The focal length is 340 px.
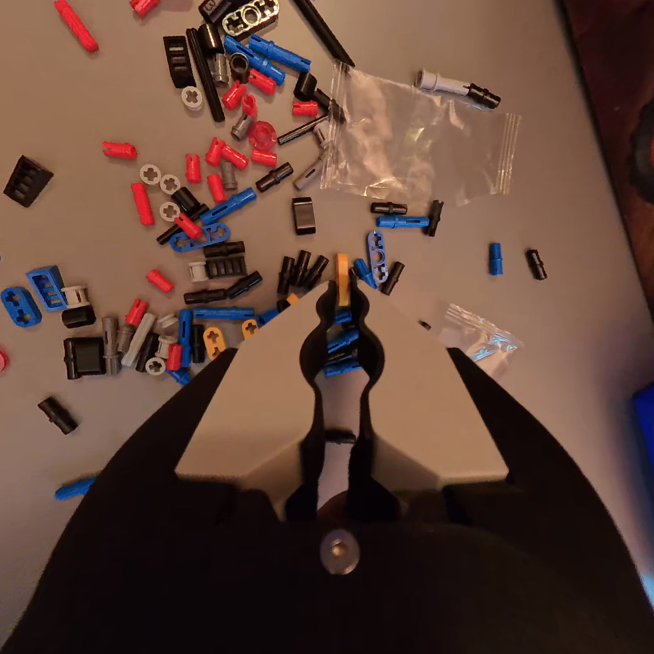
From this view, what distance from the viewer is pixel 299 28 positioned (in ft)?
0.437

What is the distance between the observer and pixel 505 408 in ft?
0.250

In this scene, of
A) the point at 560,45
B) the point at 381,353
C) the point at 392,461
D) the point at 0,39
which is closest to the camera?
the point at 392,461

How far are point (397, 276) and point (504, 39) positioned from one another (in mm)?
118

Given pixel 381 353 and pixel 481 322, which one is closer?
pixel 381 353

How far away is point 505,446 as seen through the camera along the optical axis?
0.068 meters

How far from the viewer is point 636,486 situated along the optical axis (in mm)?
209

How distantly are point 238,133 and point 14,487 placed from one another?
0.554 feet

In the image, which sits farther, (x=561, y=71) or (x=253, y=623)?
(x=561, y=71)

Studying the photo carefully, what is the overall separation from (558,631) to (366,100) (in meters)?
0.165

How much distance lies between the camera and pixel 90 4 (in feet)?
0.397

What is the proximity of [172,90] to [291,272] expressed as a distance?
0.082m

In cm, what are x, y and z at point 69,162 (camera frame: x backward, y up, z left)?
(-13.0, 6.1, 9.5)

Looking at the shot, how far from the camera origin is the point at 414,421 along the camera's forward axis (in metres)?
0.074

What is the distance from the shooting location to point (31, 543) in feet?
0.502

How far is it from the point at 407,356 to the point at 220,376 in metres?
0.049

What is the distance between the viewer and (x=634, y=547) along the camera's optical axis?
220 mm

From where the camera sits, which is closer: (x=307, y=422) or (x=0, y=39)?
(x=307, y=422)

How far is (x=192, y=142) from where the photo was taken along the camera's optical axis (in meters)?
0.135

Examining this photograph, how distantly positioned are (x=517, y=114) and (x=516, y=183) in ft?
0.104

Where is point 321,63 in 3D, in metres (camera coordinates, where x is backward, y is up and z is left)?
(-0.137, 0.109, 0.002)

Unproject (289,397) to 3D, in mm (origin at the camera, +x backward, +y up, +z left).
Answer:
(-80, -16, 8)

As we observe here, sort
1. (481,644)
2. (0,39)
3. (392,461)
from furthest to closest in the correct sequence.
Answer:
(0,39), (392,461), (481,644)
